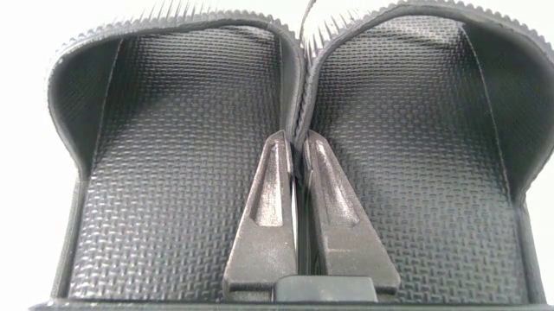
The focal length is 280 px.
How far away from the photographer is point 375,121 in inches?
5.86

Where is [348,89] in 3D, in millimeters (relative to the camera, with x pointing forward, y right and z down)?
(154, 39, -36)

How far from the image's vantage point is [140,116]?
0.479 feet

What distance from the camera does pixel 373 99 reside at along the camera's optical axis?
0.501 feet

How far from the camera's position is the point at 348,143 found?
0.475 ft

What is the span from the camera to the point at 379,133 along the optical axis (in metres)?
0.15

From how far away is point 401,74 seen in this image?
0.511 ft

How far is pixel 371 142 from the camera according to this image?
0.14m

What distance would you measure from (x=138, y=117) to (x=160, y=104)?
0.041ft

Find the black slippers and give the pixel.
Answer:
(173, 148)

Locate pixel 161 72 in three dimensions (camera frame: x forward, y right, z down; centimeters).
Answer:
(15.4, -6.3, -4.6)

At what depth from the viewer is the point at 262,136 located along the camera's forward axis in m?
0.14

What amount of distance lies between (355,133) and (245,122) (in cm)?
5.7

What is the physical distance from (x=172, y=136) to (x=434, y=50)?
0.483ft
